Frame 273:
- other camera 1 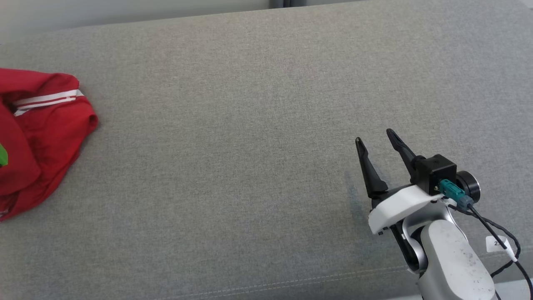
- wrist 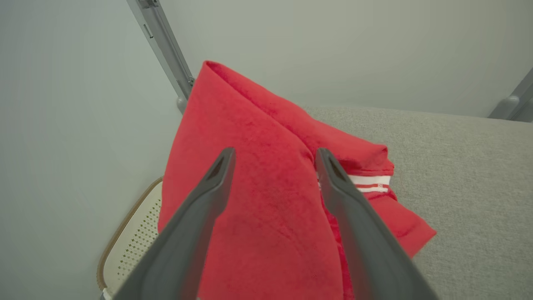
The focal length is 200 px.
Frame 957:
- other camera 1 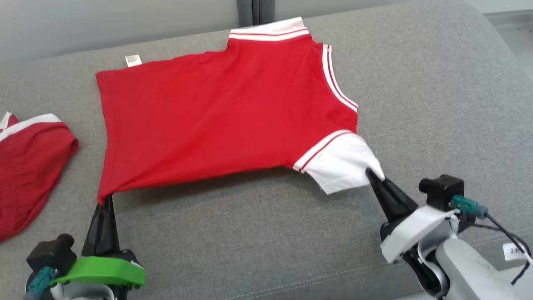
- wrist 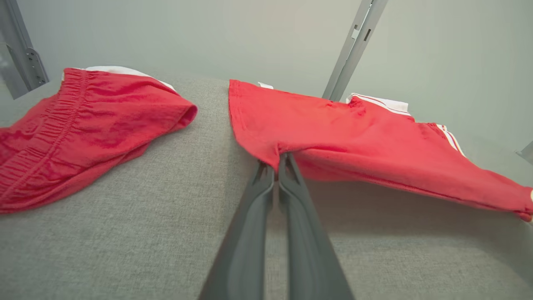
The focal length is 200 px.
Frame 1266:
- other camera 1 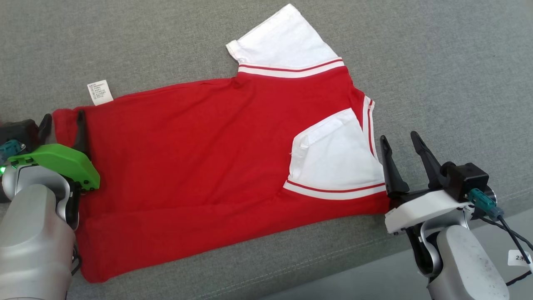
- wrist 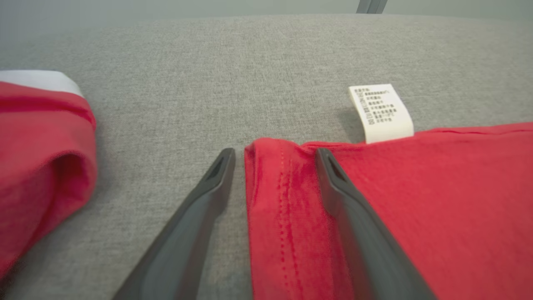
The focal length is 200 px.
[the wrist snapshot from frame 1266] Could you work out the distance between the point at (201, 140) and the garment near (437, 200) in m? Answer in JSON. {"answer_m": 0.12}
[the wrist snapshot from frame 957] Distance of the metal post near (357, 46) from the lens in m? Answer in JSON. {"answer_m": 0.65}
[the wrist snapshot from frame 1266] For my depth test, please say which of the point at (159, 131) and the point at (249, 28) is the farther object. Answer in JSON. {"answer": "point at (249, 28)"}
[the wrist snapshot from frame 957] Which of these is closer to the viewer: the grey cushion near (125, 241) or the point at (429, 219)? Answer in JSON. {"answer": "grey cushion near (125, 241)"}
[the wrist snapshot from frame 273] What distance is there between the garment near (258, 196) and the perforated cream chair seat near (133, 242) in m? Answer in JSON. {"answer_m": 0.54}
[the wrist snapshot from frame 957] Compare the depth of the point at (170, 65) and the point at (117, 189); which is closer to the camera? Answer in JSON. {"answer": "point at (117, 189)"}
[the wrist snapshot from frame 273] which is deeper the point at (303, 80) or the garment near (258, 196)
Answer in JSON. {"answer": "point at (303, 80)"}
